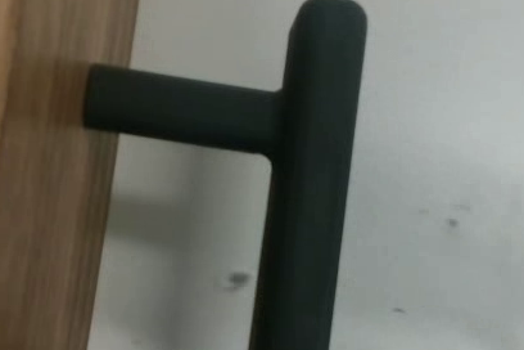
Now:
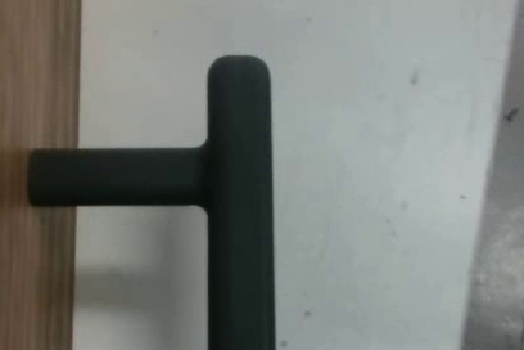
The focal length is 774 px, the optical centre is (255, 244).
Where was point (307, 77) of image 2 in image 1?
out of view
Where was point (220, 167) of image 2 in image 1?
moved
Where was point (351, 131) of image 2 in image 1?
out of view
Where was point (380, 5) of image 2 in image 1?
out of view
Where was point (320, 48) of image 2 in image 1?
out of view
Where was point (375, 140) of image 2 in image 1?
out of view
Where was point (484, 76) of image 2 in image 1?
out of view
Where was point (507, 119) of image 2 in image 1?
out of view
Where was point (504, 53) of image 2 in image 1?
out of view
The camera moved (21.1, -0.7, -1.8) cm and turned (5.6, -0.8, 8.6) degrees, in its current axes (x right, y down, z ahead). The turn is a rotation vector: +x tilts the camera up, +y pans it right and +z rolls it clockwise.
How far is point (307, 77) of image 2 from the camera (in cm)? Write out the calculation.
Match in image 1: out of view, so can't triangulate
Depth ≈ 26.1 cm
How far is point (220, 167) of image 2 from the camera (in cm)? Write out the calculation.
Match in image 1: it moved, so can't triangulate
Depth ≈ 14.2 cm
